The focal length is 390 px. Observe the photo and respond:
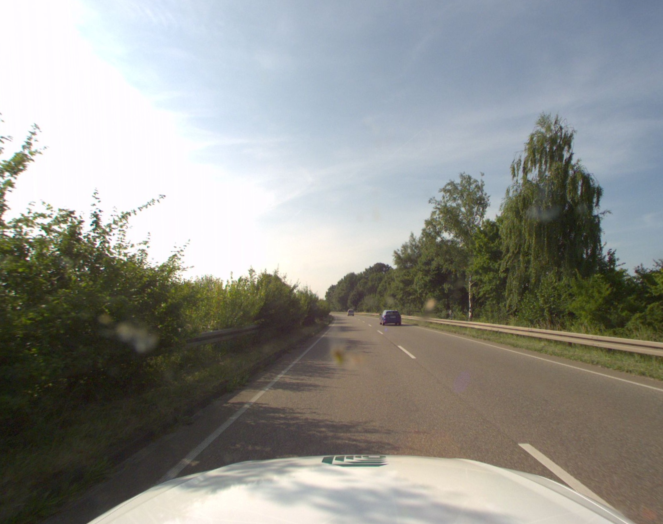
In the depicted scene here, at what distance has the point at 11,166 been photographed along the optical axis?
13.5 ft

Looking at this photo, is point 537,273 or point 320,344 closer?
point 320,344

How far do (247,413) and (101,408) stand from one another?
1.88m

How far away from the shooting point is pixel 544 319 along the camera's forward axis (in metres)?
18.9

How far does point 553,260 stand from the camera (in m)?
21.0

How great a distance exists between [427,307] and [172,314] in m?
40.6

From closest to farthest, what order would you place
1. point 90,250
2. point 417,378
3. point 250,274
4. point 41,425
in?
point 41,425 → point 90,250 → point 417,378 → point 250,274

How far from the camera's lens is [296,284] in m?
19.6

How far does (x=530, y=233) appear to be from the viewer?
21245 mm

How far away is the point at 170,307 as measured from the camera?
7154 mm

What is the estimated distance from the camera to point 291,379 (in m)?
8.60

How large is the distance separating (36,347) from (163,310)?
2.61 meters

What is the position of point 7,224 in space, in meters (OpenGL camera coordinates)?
(-3.19, 0.34, -4.10)

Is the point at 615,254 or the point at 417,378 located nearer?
the point at 417,378

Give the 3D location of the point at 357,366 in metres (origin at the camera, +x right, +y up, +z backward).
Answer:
(0.72, -2.78, -10.24)

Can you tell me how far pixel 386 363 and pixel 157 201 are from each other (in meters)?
7.49

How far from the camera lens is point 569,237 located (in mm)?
20411

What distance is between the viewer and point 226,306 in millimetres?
11356

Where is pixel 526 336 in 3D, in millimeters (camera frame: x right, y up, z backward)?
(7713, -2931, -14823)

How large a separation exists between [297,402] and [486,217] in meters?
24.3

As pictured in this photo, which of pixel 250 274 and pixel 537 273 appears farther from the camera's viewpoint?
pixel 537 273

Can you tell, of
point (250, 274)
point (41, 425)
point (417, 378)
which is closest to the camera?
point (41, 425)

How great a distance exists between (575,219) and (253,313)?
18.0 metres
